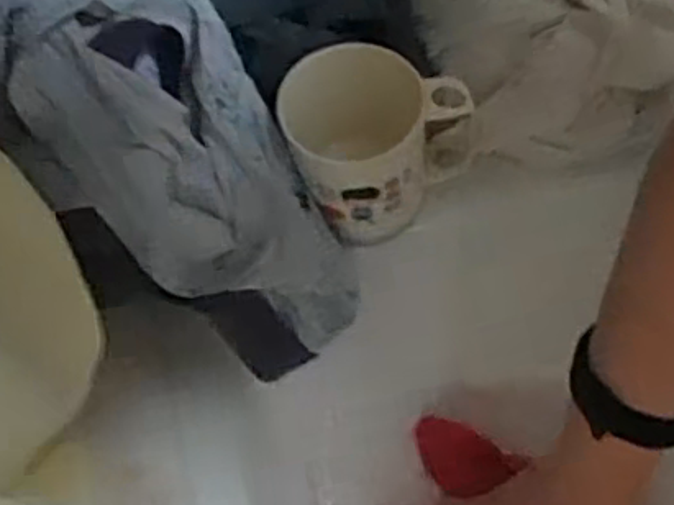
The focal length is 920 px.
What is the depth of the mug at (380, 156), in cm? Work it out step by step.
Opposite edges: (445, 76), (354, 246)
Physical size ≈ 11.4 cm
Size in pixels = √((445 − 354)² + (246 − 76)²) = 193 px
Distance = focal length × physical size / size in pixels = 920 × 11.4 / 193 = 54.3 cm
